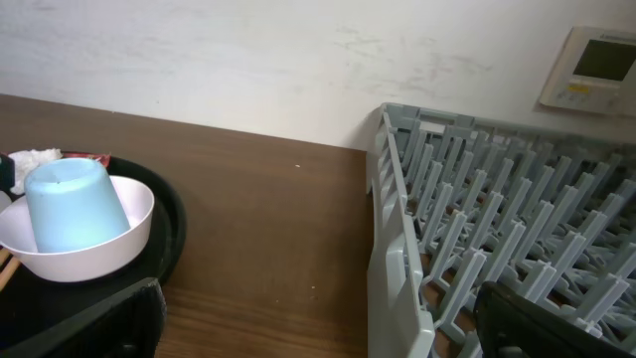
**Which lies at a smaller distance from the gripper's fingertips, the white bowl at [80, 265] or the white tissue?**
The white bowl.

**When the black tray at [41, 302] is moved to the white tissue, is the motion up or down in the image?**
Up.

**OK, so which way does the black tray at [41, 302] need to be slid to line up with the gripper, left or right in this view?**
Right.

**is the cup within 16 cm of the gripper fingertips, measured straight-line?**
No.

